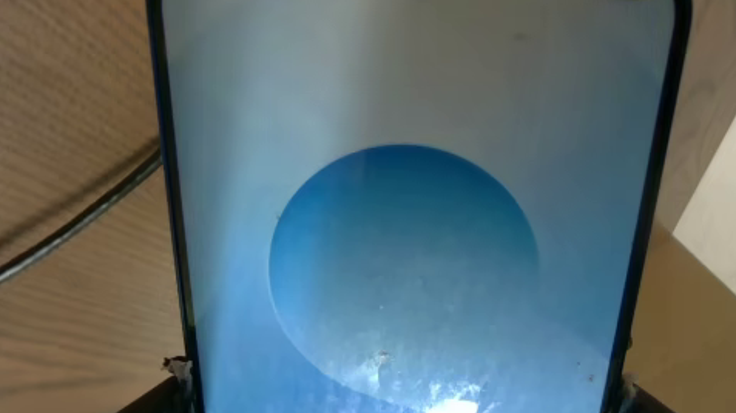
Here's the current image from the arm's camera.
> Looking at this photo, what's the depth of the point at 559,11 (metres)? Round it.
0.07 metres
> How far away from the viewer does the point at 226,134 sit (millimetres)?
78 millimetres
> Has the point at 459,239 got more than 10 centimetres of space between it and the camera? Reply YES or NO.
NO
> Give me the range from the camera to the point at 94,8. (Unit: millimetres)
143 millimetres
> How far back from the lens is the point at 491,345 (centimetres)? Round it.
8 centimetres
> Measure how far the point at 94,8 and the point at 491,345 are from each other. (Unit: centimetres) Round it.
14 centimetres
